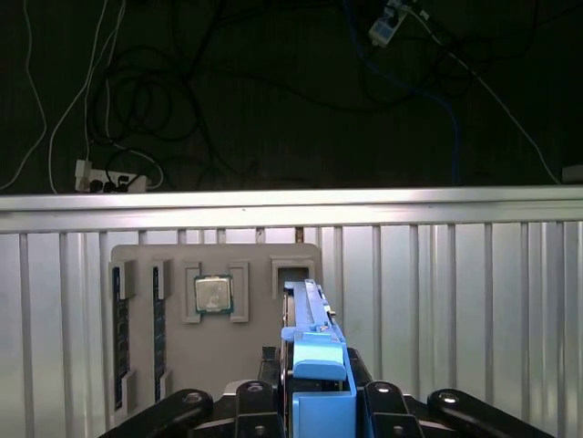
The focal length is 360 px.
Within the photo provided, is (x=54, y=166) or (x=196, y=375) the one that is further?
(x=54, y=166)

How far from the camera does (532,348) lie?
1.256 feet

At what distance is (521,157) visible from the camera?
123.9cm

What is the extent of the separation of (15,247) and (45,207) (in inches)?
1.97

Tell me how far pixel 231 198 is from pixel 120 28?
3.761 ft

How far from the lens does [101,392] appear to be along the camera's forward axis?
36.7cm

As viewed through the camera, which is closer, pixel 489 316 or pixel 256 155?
pixel 489 316

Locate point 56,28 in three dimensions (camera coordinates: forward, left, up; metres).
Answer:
(1.187, 0.785, 0.649)

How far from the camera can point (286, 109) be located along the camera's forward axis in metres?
1.20

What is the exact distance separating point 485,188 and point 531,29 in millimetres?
1226

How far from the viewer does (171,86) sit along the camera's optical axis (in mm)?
1192

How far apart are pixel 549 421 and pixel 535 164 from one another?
1.11 meters

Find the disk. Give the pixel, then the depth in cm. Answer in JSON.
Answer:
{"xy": [316, 350], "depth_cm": 12.9}

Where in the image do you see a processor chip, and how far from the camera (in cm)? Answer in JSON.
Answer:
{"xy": [214, 294], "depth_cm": 34.8}

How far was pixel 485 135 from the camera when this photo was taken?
123.2 centimetres

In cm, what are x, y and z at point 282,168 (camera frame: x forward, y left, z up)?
(120.8, 2.9, 18.5)

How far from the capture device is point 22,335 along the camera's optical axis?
0.36 m

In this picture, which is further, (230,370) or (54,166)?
(54,166)

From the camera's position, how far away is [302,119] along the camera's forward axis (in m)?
1.21

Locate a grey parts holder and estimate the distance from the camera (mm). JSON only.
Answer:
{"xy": [174, 260], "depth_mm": 356}
